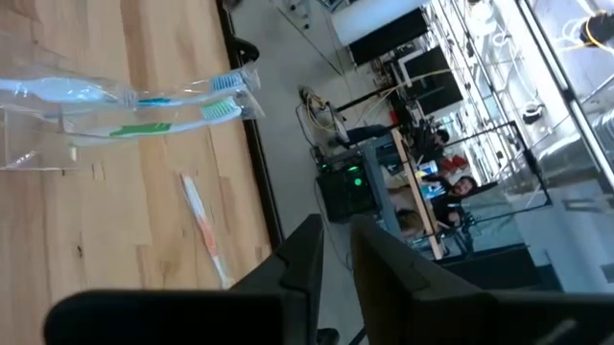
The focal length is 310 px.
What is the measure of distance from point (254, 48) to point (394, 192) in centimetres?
255.3

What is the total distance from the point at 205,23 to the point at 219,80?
16.29 inches

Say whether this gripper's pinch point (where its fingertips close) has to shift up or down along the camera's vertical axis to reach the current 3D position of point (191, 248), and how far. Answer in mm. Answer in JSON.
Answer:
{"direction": "down", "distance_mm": 74}

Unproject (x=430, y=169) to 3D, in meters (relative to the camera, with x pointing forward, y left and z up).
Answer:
(2.818, -1.114, 0.039)

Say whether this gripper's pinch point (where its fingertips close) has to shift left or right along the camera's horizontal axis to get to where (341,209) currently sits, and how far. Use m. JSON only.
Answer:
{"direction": "right", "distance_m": 0.290}

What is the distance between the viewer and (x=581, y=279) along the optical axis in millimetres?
3318

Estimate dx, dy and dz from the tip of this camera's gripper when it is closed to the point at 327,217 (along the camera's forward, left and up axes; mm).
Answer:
(2697, -172, -374)

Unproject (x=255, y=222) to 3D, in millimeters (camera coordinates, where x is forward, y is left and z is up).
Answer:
(517, 85, -82)

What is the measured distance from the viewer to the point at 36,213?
25.7 centimetres

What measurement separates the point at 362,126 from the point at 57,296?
348.4cm

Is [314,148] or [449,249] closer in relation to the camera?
[449,249]

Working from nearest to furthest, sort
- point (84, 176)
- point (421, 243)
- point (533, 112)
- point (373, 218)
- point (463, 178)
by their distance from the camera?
point (84, 176), point (421, 243), point (373, 218), point (463, 178), point (533, 112)

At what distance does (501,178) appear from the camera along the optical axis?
140.64 inches

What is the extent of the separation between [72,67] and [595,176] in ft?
14.761

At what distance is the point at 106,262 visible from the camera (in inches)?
11.46

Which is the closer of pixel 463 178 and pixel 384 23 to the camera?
pixel 463 178

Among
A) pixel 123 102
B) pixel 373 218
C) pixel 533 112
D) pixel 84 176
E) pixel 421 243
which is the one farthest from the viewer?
pixel 533 112

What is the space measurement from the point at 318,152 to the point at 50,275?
9.235ft

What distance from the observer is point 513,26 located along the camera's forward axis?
12.055 ft

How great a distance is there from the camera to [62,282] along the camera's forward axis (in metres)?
0.256

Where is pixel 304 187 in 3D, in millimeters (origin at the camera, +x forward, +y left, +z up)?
(2628, 22, -117)

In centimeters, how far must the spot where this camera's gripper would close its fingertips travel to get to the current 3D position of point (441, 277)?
4.9

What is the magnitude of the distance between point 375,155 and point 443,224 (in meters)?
0.870

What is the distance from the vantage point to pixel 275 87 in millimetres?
2847

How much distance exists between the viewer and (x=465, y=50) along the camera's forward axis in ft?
13.132

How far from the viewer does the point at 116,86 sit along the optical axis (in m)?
0.170

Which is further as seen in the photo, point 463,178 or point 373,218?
point 463,178
